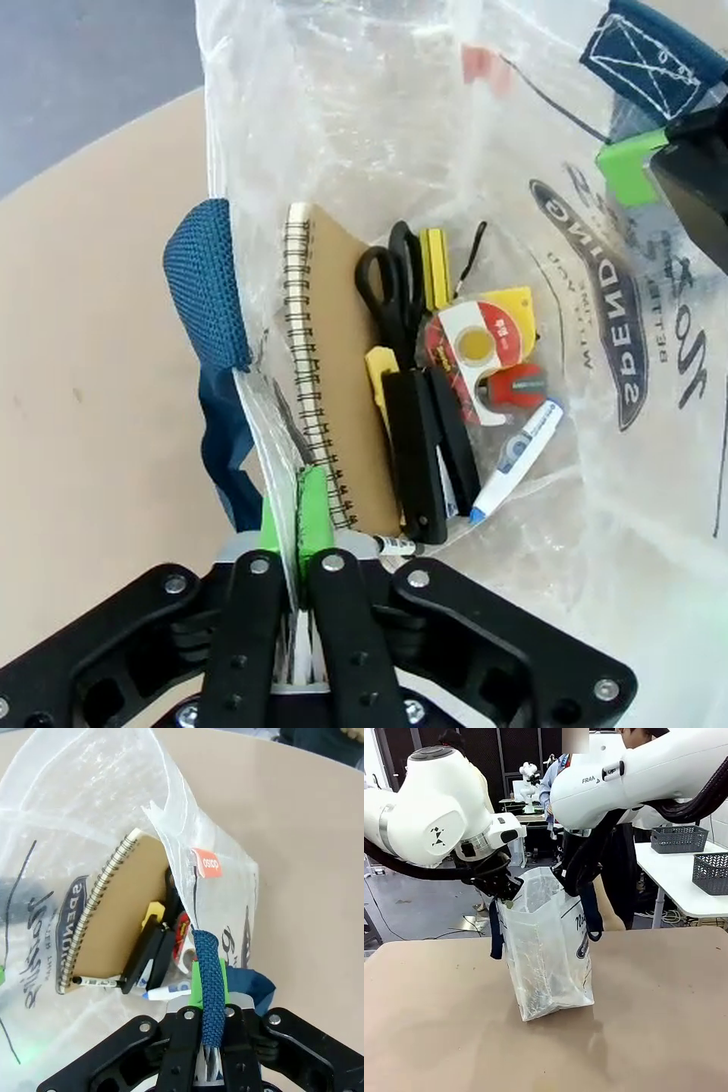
Seen from the camera, the spot at pixel (31, 162) lies at a depth of 1.24 m.
Of the spot at pixel (62, 487) and the spot at pixel (126, 641), nearest the camera position is the spot at pixel (126, 641).
Measured from the camera, the spot at pixel (8, 76) is 1.24 m away.
The photo places the spot at pixel (28, 52) at a depth of 1.25 m.
The range from the camera to the spot at pixel (24, 23) is 1.25 m.
